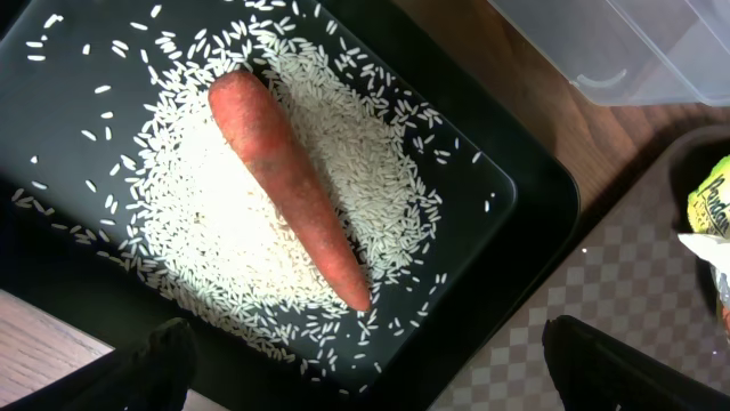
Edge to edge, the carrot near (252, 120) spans 2.3 centimeters.
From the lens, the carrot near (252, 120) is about 15.8 centimeters away.
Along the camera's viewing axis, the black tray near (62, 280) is 16.2 centimeters out.
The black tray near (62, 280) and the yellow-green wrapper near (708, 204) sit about 35.4 centimeters from each other.
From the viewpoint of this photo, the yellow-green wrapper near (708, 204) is 22.7 centimeters away.
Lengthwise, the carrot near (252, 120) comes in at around 12.7 centimeters.
